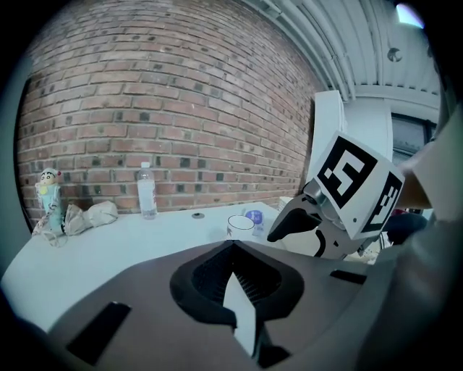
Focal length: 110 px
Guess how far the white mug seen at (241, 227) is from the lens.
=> 0.328 metres
